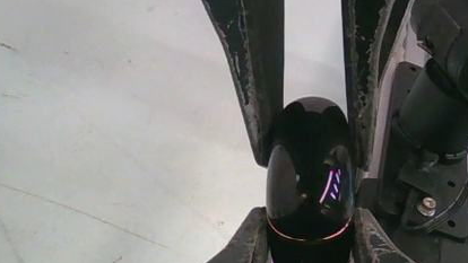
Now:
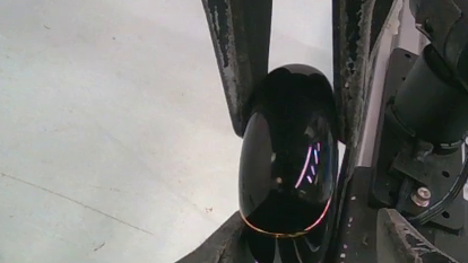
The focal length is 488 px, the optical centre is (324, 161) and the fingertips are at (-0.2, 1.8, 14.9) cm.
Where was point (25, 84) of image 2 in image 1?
[47, 107]
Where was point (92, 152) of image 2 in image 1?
[109, 171]
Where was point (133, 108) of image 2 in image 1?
[148, 128]
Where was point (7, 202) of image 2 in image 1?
[31, 219]
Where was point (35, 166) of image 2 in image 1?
[57, 185]
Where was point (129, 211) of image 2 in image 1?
[145, 226]
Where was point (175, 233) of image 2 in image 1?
[190, 245]
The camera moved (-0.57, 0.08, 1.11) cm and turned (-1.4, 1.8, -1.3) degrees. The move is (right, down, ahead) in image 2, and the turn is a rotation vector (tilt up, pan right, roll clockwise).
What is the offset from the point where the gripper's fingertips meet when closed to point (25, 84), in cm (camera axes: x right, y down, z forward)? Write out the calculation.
Same point in image 1: (47, 107)
Lens distortion: small
Without the rotation = (47, 107) rotated by (1.4, -1.8, 1.3) degrees = (27, 87)
Disparity in y = 87 − 84 = 3 px, too small to triangulate
Depth by eye ≈ 30.3 cm
Right of the camera ≈ -18.8 cm
Down from the camera ≈ -4.9 cm
From the fingertips = (right, down, depth) − fingertips = (-18.8, -4.9, 30.3) − (-0.2, 1.8, 14.9) = (-18.6, -6.7, 15.4) cm
Would the fingertips close on that exact spot? no
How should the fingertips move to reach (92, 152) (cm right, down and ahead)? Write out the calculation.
Same point in image 1: (109, 171)
Lens distortion: small
Without the rotation = (109, 171) rotated by (1.4, -1.8, 1.3) degrees = (90, 154)
Disparity in x = 90 − 92 = -2 px, too small to triangulate
Depth by eye ≈ 28.6 cm
Right of the camera = (x − centre x) × depth ÷ focal length = (92 − 324) × 28.6 ÷ 488 = -13.6 cm
Down from the camera = (y − centre y) × depth ÷ focal length = (152 − 161) × 28.6 ÷ 488 = -0.5 cm
From the fingertips = (right, down, depth) − fingertips = (-13.6, -0.5, 28.6) − (-0.2, 1.8, 14.9) = (-13.4, -2.3, 13.7) cm
Would the fingertips close on that exact spot? no
